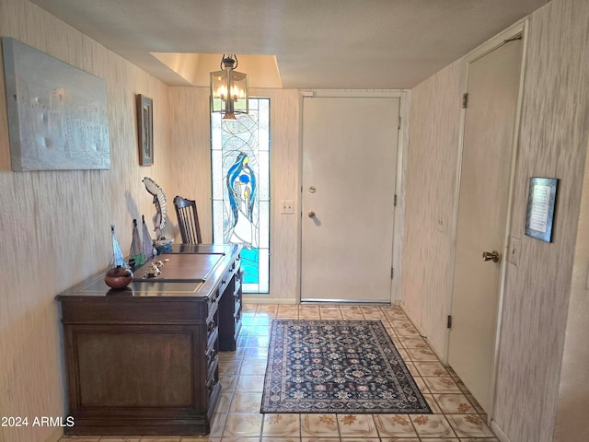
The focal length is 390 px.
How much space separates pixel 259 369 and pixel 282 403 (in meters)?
0.44

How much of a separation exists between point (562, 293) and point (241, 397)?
184cm

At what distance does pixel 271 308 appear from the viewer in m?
3.96

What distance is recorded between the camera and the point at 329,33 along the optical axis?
6.91 feet

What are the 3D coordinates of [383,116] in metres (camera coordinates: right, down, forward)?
(0.86, -1.02, 3.84)

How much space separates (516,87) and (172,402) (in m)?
2.40

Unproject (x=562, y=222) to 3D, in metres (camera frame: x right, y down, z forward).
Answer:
(1.09, 0.01, 1.60)

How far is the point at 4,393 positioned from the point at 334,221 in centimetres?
293

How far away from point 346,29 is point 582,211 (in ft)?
4.49

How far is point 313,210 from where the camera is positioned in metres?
3.98

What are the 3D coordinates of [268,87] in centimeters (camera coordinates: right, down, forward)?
(-25, -128, 378)

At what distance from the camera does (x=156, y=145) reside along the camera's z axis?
3.47 meters

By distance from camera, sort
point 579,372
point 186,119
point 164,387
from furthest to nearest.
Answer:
point 186,119 > point 164,387 > point 579,372

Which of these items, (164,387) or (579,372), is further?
(164,387)

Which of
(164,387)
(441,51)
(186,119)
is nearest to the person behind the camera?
(164,387)

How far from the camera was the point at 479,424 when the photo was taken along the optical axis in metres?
2.23

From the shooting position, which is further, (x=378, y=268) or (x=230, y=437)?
(x=378, y=268)

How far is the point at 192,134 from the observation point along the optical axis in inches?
152

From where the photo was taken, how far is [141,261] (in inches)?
104

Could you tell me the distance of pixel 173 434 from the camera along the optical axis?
2.09 meters

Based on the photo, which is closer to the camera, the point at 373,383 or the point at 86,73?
the point at 86,73

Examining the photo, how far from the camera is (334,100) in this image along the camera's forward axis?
3826 mm

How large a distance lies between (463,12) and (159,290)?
2011 millimetres
